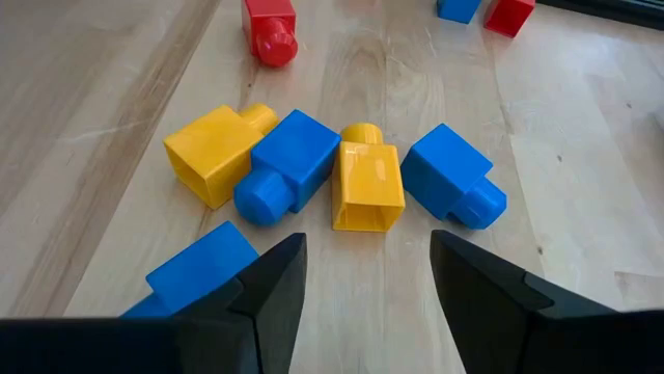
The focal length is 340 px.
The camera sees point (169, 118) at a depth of 20 centimetres.
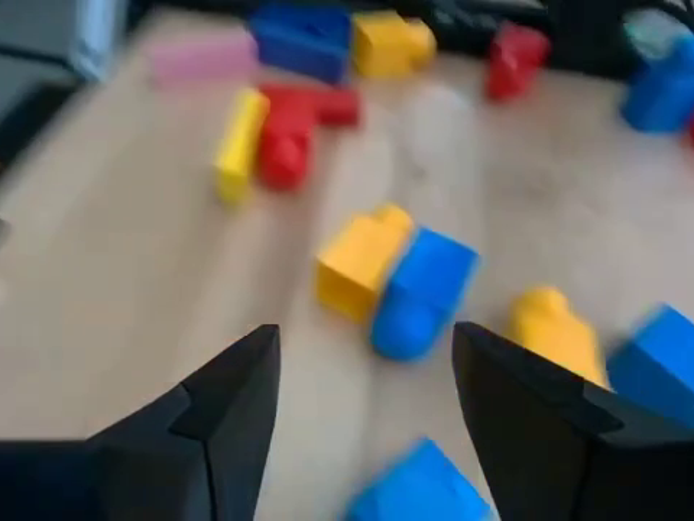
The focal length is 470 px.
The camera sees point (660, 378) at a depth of 20 centimetres.
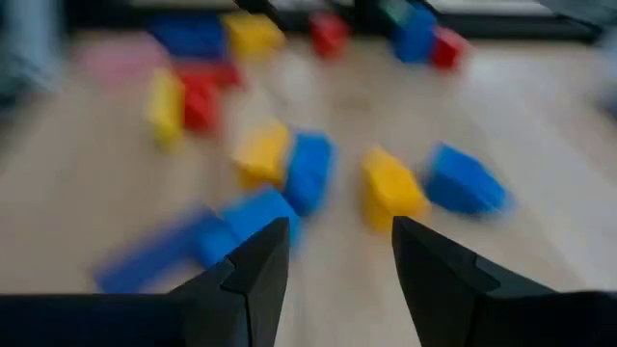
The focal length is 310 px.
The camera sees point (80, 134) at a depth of 26 centimetres.
